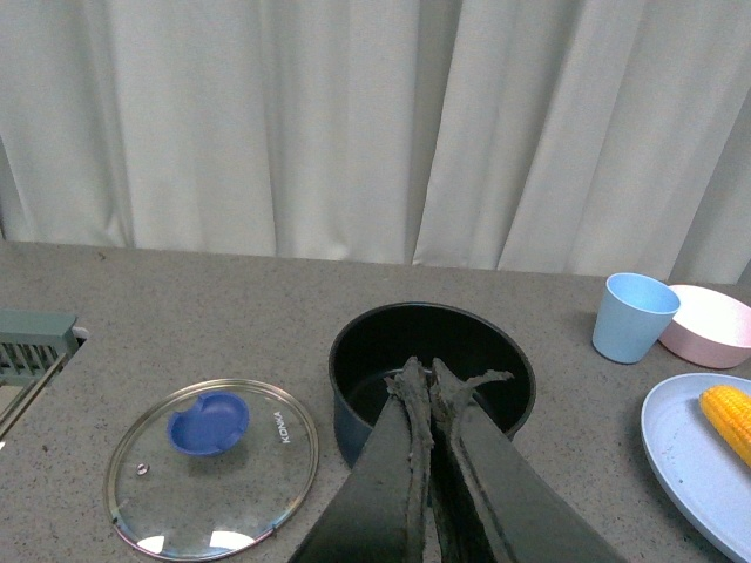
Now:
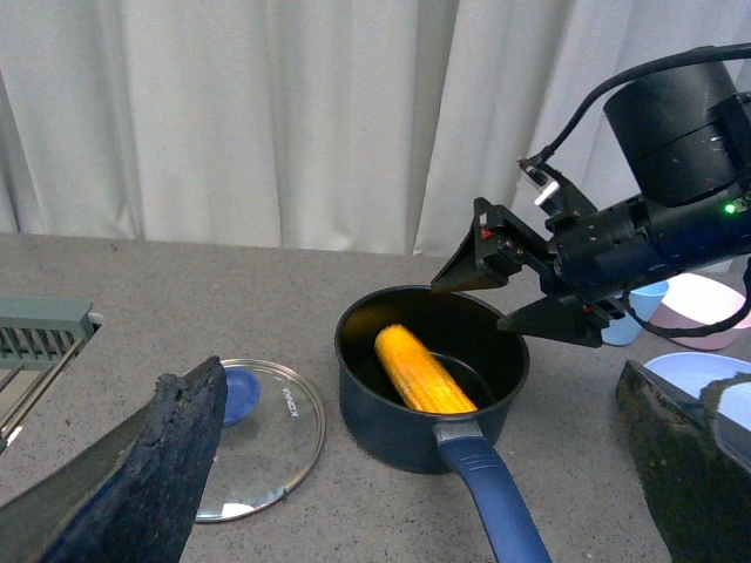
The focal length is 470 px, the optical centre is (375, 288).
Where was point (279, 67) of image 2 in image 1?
[274, 70]
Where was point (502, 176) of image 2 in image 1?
[506, 184]
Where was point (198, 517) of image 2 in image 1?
[181, 557]
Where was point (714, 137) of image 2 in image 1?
moved
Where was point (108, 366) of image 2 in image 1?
[91, 385]
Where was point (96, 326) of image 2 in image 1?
[81, 341]
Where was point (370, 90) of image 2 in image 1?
[368, 95]
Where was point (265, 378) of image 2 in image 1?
[256, 399]
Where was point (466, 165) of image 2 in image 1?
[468, 173]
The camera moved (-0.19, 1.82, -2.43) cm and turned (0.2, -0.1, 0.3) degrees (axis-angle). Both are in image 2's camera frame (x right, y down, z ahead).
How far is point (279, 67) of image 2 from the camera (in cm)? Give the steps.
In image 1: (274, 70)
Lens distortion: small
Without the rotation = (274, 70) rotated by (-0.2, 0.1, -0.3) degrees = (274, 73)
Shift in y = 73 - 67 = 6 px, too small to triangulate
Estimated depth ≈ 57.3 cm
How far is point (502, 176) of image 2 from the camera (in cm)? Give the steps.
In image 1: (506, 184)
Lens distortion: small
Without the rotation = (506, 184) rotated by (-0.2, 0.1, -0.3) degrees = (506, 185)
Shift in y = 185 - 176 = 9 px, too small to triangulate
Estimated depth ≈ 64.8 cm
